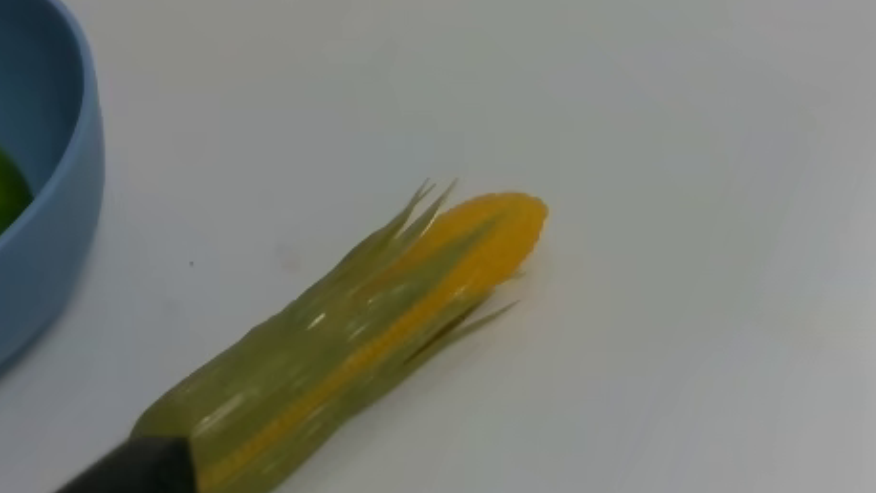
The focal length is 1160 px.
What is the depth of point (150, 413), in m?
0.40
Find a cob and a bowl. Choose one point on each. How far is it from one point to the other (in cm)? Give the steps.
Cob: pixel (262, 406), depth ≈ 40.0 cm
Bowl: pixel (37, 94), depth ≈ 47.4 cm
Difference across the image ≈ 16.0 cm
Depth difference = 47.4 - 40.0 = 7.4 cm
Straight-line distance = √(difference across the image² + depth difference²) = √(16.0² + 7.4²) = 17.6 cm
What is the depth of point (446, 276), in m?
0.43
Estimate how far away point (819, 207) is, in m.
0.52
